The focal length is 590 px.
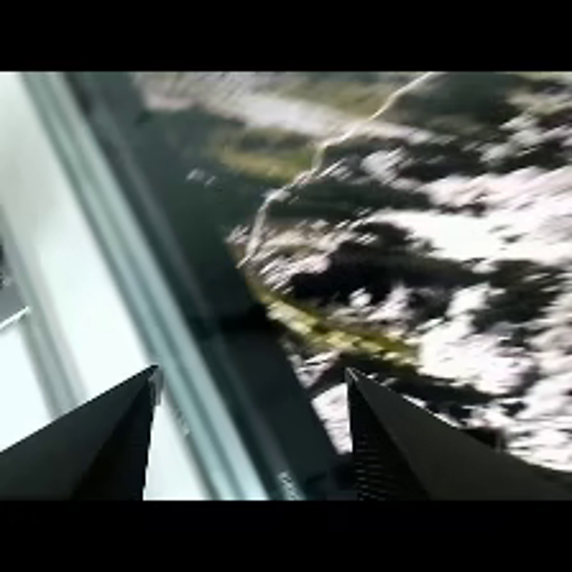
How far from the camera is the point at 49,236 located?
2.071ft

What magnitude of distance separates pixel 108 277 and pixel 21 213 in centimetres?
15.1

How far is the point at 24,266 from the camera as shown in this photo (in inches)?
24.71

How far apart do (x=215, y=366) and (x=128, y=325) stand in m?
0.10

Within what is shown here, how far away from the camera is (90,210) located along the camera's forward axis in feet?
2.05

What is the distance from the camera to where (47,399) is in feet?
1.83

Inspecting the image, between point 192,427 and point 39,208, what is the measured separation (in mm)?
318

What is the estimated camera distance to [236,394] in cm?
50.2

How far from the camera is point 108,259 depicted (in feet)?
1.96

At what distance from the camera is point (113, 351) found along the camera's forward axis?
559 millimetres

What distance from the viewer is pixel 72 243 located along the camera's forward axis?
61.8 centimetres

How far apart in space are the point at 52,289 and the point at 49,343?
0.06 m

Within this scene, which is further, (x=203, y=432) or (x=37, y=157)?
(x=37, y=157)

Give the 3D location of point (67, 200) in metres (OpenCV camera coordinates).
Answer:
(-0.197, -0.128, 0.641)

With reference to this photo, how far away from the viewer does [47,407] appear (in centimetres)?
55.5

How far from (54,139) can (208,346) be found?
34.1cm

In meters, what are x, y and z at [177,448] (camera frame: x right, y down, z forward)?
(-0.061, 0.113, 0.503)

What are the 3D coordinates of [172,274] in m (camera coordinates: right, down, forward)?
(-0.073, -0.041, 0.564)

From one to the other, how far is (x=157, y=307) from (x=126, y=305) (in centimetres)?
3.5
